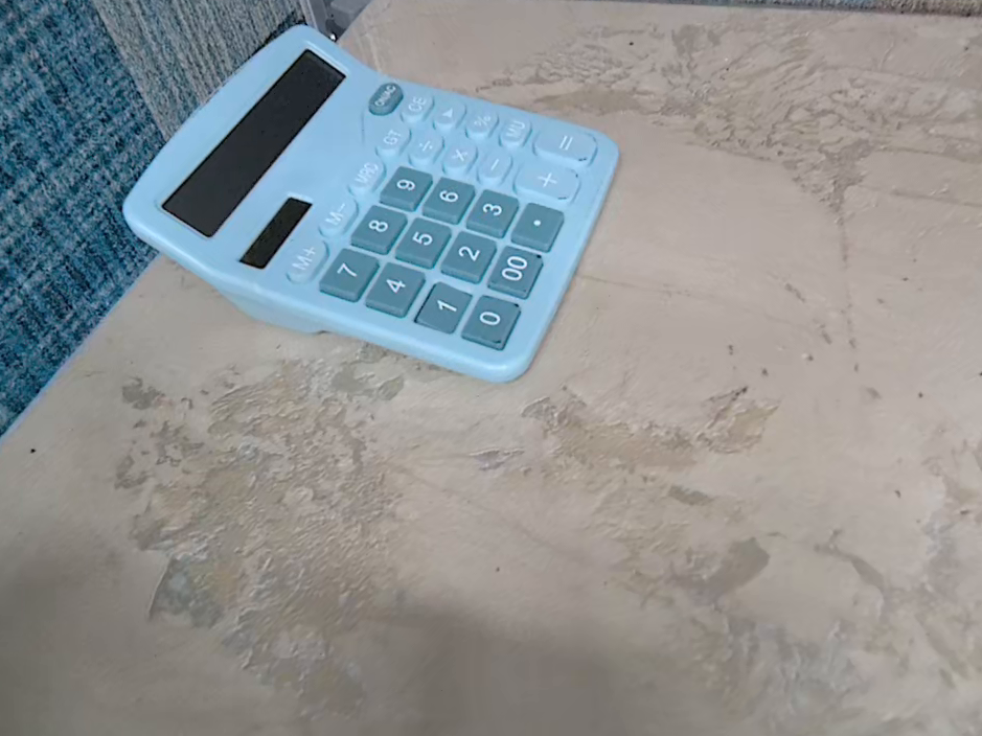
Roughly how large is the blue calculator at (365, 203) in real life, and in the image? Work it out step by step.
Actual size ≈ 15.1 cm
Opposite edges: (175, 134), (570, 277)
Size in pixels = sqrt((570 - 175)^2 + (277 - 134)^2) = 420 px
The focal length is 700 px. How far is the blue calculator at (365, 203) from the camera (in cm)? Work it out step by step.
Distance = focal length * actual size / size in pixels = 700 * 15.1 / 420 = 25.2 cm
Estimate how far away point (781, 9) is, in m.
0.351
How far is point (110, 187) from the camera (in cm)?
34.0
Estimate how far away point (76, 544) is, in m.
0.218
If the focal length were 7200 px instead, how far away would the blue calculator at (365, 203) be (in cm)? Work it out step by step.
Distance = focal length * actual size / size in pixels = 7200 * 15.1 / 420 = 258.9 cm
